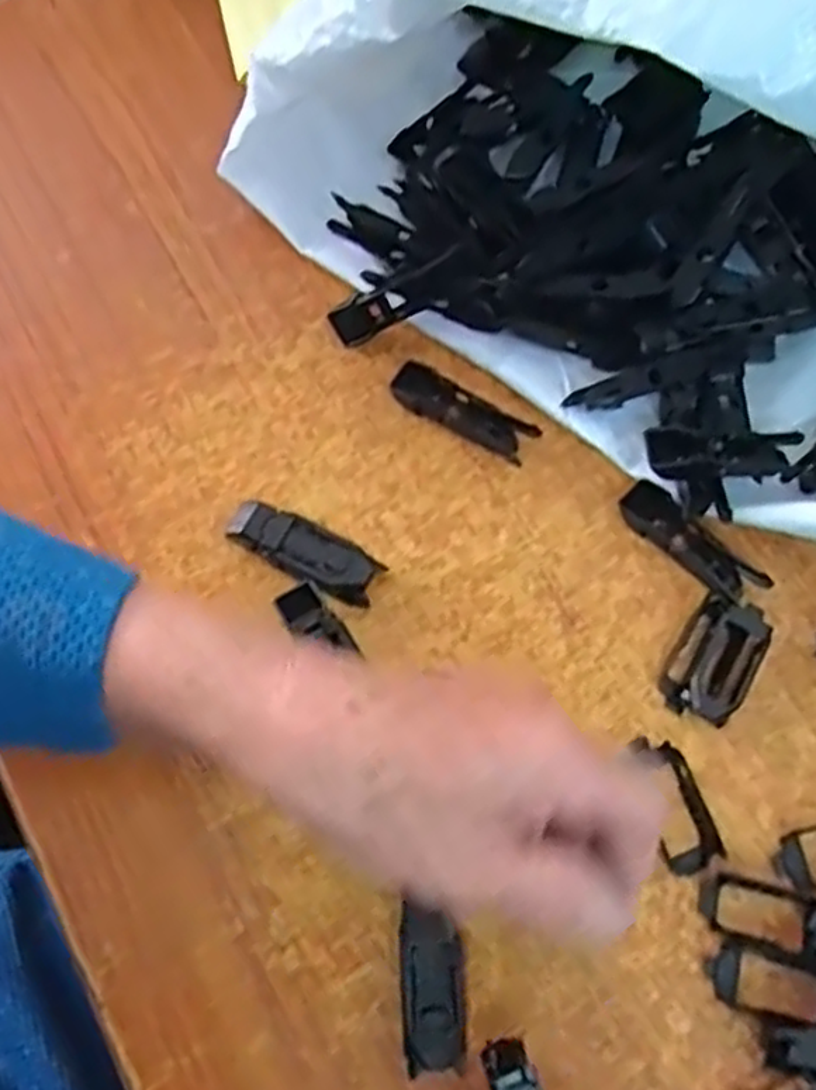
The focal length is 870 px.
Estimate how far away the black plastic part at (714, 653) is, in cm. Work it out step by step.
Endpoints: (750, 603), (695, 715)
Actual span ≈ 5.0 cm
Apparent span = √((750 − 695)² + (715 − 603)²) = 125 px
Depth = focal length × actual span / apparent span = 870 × 5.0 / 125 = 34.8 cm
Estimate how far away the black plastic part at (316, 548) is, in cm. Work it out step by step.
Endpoints: (233, 515), (371, 583)
Actual span ≈ 6.4 cm
Apparent span = √((371 − 233)² + (583 − 515)²) = 154 px
Depth = focal length × actual span / apparent span = 870 × 6.4 / 154 = 36.2 cm
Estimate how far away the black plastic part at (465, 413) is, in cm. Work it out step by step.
Endpoints: (394, 376), (519, 445)
Actual span ≈ 6.4 cm
Apparent span = √((519 − 394)² + (445 − 376)²) = 143 px
Depth = focal length × actual span / apparent span = 870 × 6.4 / 143 = 38.9 cm
